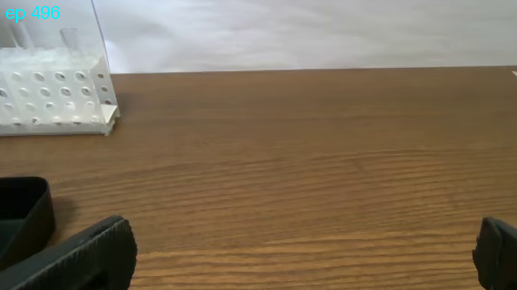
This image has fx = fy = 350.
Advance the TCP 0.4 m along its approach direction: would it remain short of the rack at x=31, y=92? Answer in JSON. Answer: {"result": false}
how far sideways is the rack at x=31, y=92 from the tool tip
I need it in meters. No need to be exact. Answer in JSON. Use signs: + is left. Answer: {"left_m": 0.33}
